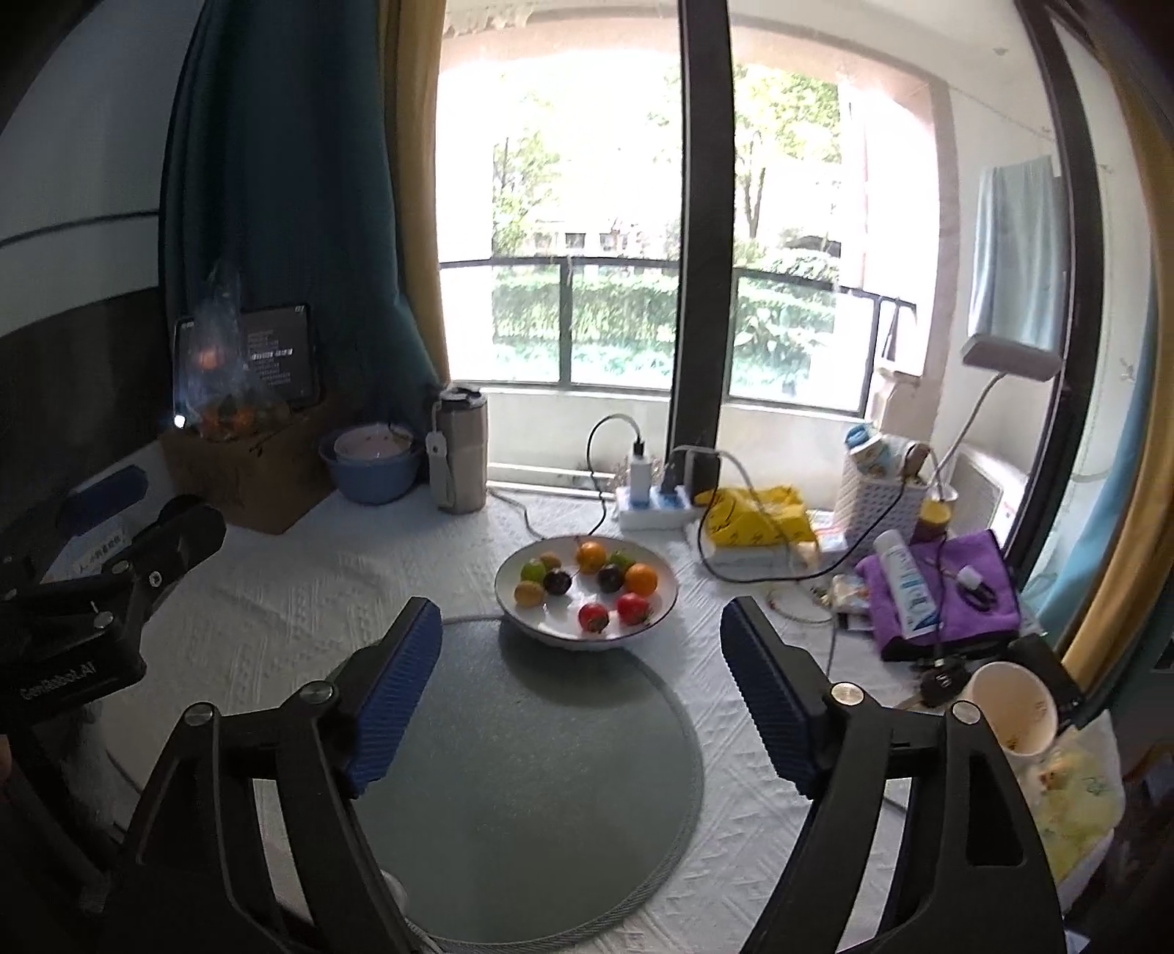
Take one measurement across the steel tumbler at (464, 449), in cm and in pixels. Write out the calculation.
Real size ≈ 8.2 cm
Endpoints: (425, 449), (487, 449)
Size in the image = 487 − 425 = 62 px
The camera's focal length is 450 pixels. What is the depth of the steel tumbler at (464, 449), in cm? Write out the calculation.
Depth = focal length × real size / size in the image = 450 × 8.2 / 62 = 59.5 cm
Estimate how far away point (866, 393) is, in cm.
195.4
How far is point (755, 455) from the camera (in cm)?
190.6
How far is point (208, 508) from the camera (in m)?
0.12
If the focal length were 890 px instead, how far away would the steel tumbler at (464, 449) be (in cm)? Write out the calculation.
Depth = focal length × real size / size in the image = 890 × 8.2 / 62 = 117.7 cm
